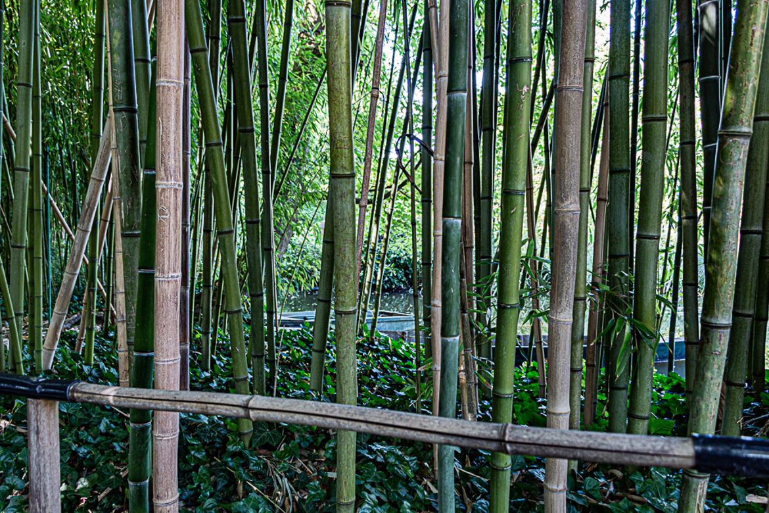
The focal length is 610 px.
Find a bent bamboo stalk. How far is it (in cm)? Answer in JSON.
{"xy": [405, 423], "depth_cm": 166.5}
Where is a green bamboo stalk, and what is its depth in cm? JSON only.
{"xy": [428, 183], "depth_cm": 315.0}
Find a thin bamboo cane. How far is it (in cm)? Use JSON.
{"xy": [185, 231], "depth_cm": 301.8}
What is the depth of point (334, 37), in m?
1.913
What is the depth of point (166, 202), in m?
1.992
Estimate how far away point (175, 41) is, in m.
1.950
